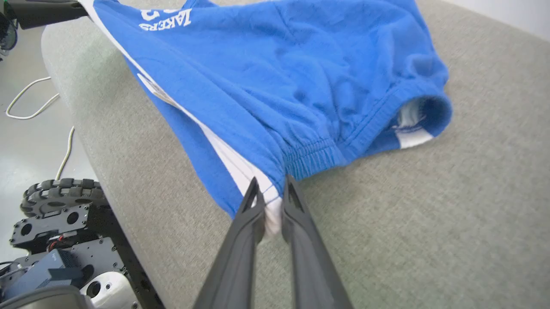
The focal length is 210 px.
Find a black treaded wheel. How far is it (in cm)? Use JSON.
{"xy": [52, 195], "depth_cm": 37.8}
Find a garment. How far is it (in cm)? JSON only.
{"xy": [298, 82], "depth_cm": 18.0}
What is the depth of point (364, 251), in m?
0.134
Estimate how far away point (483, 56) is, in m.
0.205
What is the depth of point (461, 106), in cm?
17.2
